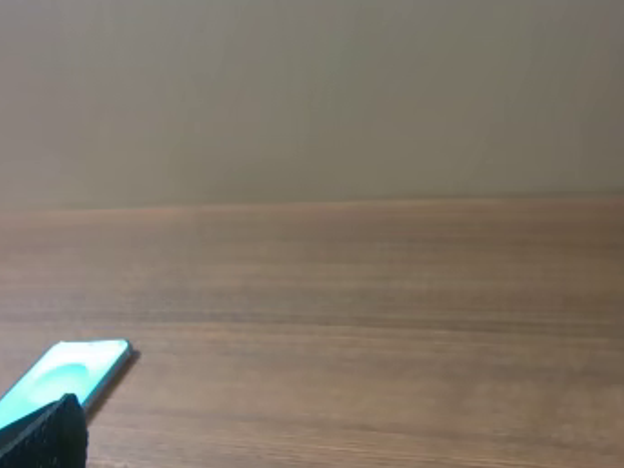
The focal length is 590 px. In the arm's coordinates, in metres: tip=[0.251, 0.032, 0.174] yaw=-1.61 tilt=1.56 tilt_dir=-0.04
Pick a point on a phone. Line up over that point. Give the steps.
Phone: at (79, 365)
Where the gripper would land: below the picture
Error right in the picture ≈ -0.232 m
Error up in the picture ≈ 0.263 m
Picture right, in the arm's axes = (cos(yaw), sin(yaw)) = (cos(-1.61), sin(-1.61)) = (-0.039, -0.999)
Picture up, in the arm's axes = (-sin(yaw), cos(yaw)) = (0.999, -0.039)
Move = error right * picture right + error up * picture up = -0.232 * (-0.039, -0.999) + 0.263 * (0.999, -0.039) = (0.272, 0.222) m
Goal = tip + move = (0.251, 0.032) + (0.272, 0.222) = (0.523, 0.254) m
Distance to move = sqrt(0.272^2 + 0.222^2) = 0.351 m
Lined up to begin with (within 0.02 m)? 0.351 >= 0.02, so no
